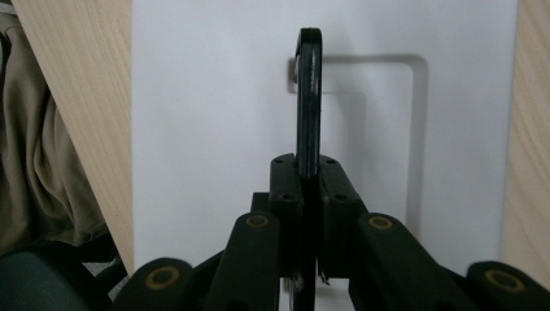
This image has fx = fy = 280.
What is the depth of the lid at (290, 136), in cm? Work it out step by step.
Actual size ≈ 23.0 cm
Opposite edges: (132, 136), (506, 136)
Size in the image = 506 − 132 = 374 px
Distance = focal length × actual size / size in the image = 280 × 23.0 / 374 = 17.2 cm
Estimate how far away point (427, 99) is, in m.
0.164
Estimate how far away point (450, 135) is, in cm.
16.4
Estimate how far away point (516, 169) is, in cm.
16.0
